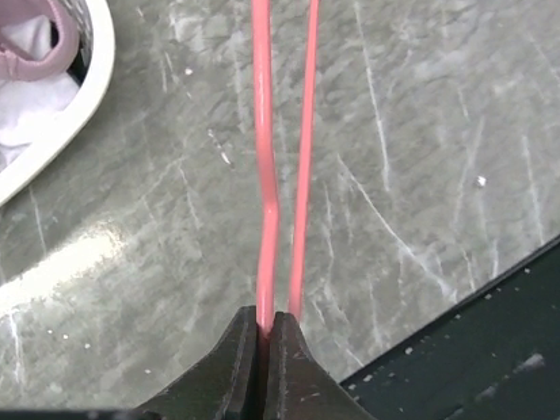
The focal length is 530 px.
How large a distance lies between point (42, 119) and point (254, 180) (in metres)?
0.147

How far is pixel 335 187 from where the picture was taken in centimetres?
40.8

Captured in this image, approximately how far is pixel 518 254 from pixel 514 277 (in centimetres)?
2.0

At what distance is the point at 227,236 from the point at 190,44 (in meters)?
0.146

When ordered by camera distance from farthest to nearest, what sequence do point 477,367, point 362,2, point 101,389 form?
point 362,2, point 477,367, point 101,389

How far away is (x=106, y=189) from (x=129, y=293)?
0.247 ft

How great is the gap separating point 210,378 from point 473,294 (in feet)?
1.209

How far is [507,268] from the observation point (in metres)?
0.423

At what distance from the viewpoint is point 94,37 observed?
0.998 ft

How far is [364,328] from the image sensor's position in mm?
394

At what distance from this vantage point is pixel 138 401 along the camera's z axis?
1.173 ft

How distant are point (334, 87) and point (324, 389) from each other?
359 millimetres

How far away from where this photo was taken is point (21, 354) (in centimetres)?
35.0

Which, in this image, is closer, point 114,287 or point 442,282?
point 114,287

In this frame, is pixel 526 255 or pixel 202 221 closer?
pixel 202 221

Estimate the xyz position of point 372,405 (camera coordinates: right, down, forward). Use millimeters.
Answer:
(68, 145, 380)

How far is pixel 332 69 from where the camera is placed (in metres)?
0.424

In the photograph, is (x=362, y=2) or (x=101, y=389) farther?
(x=362, y=2)

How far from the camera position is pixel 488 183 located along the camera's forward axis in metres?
0.432

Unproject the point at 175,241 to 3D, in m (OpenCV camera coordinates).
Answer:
(-0.074, 0.023, 0.380)

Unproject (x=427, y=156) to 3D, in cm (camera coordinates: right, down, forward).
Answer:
(11.8, -4.2, 42.6)

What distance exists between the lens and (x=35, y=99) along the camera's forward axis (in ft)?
1.047

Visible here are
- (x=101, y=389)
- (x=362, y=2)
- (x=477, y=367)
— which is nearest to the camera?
(x=101, y=389)
